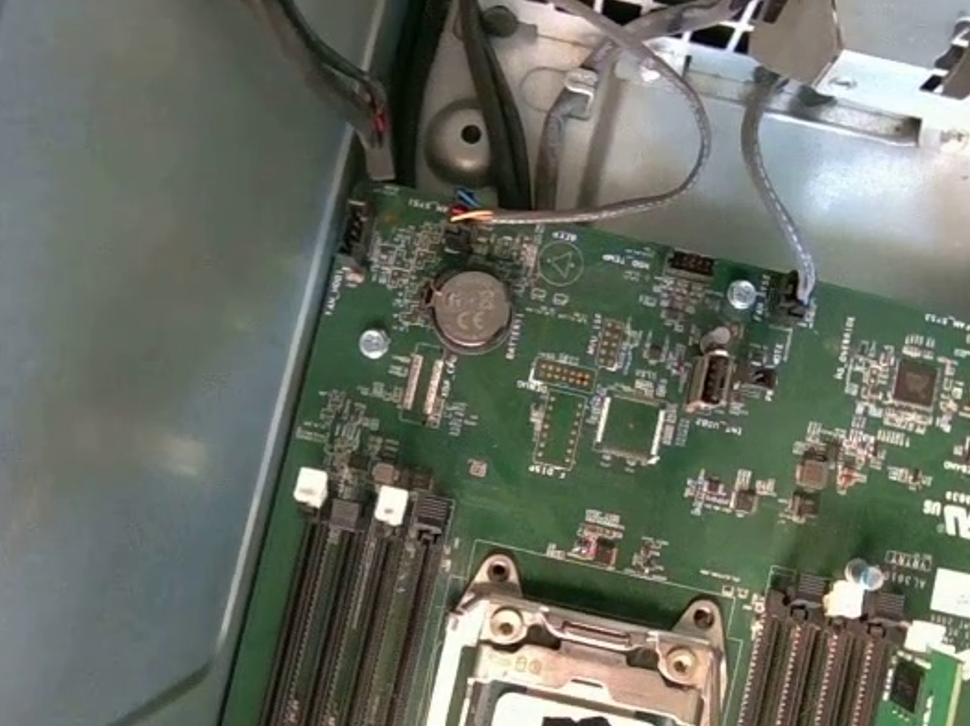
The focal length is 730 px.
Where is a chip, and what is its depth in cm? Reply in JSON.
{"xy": [909, 673], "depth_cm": 17.9}
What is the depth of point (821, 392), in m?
0.199
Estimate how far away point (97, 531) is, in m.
0.119
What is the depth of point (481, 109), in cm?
21.4
